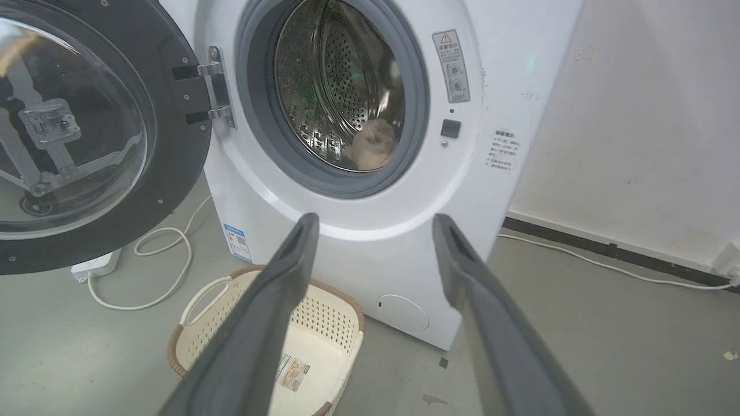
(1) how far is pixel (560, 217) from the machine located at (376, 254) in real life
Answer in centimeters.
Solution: 68.9 cm
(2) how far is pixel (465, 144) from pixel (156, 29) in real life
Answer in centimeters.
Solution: 46.8 cm
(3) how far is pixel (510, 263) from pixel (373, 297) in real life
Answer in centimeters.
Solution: 48.9 cm
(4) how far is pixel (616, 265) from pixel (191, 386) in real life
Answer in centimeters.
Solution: 112.9 cm
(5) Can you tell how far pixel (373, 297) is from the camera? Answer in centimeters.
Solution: Estimated at 60.0 cm.
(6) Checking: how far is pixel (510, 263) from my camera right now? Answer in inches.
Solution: About 33.3 in from the camera.
